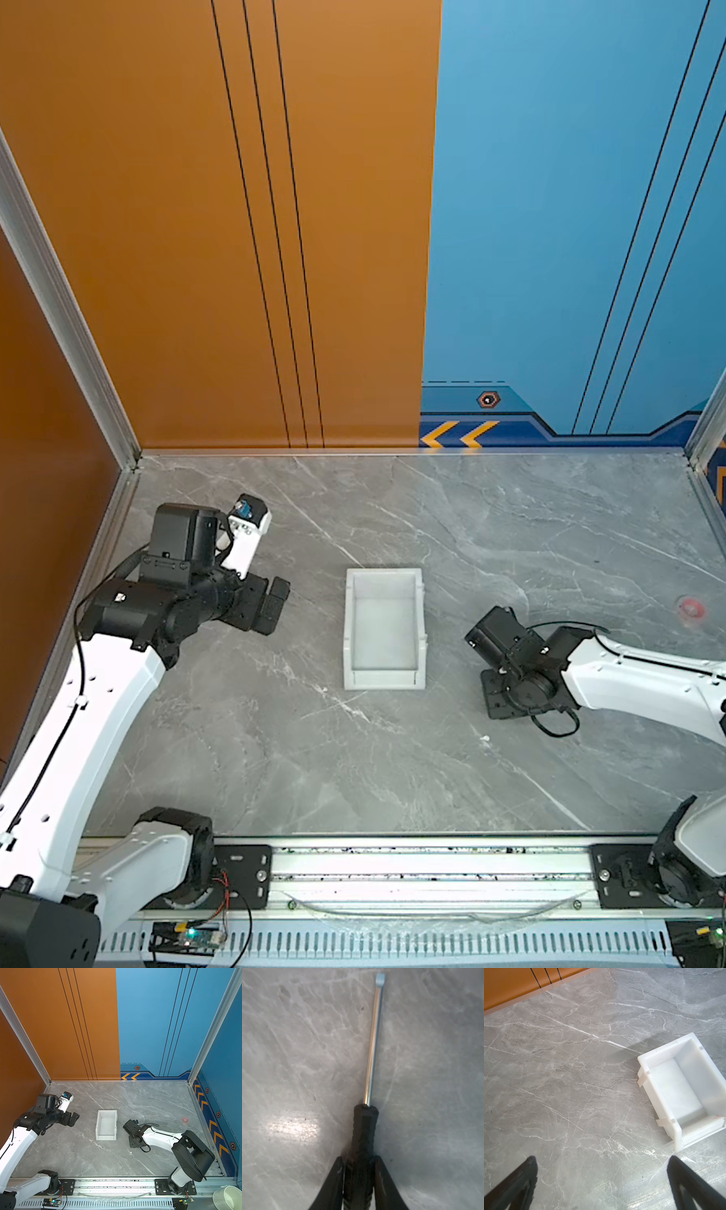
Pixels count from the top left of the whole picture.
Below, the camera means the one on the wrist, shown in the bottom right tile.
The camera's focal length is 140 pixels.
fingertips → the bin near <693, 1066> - 11.1 inches.
